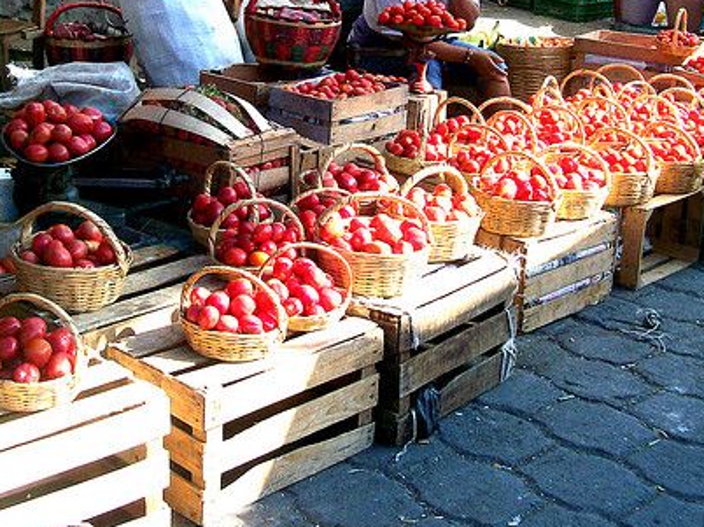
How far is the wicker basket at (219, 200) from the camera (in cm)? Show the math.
Opposite edges: (191, 233), (249, 175)
True span ≈ 31.7 cm
Span in the image = √((249 - 191)² + (233 - 175)²) = 82 px
Focal length ≈ 1190 px
Distance = focal length × true span / span in the image = 1190 × 31.7 / 82 = 460.0 cm
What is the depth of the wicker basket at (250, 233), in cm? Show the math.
Opposite edges: (212, 261), (291, 210)
True span ≈ 33.9 cm
Span in the image = √((291 - 212)² + (261 - 210)²) = 94 px
Distance = focal length × true span / span in the image = 1190 × 33.9 / 94 = 429.2 cm
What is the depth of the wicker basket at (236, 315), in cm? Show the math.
Opposite edges: (175, 316), (287, 316)
True span ≈ 33.9 cm
Span in the image = 287 - 175 = 112 px
Distance = focal length × true span / span in the image = 1190 × 33.9 / 112 = 360.2 cm
